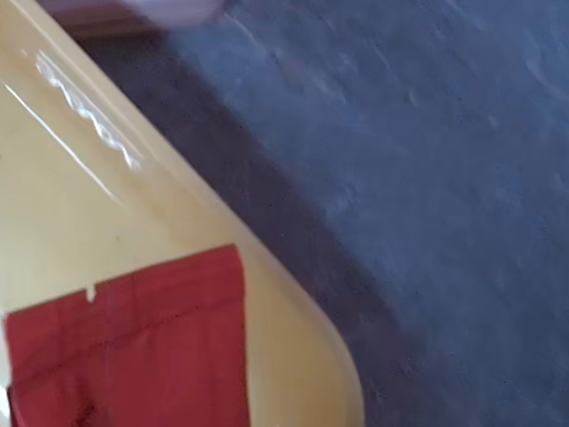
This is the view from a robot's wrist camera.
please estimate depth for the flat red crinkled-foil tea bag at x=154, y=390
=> 0.095m
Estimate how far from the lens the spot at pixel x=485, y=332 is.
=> 0.327m
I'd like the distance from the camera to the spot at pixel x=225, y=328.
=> 0.105m
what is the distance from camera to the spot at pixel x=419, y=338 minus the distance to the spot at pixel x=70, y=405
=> 0.230m
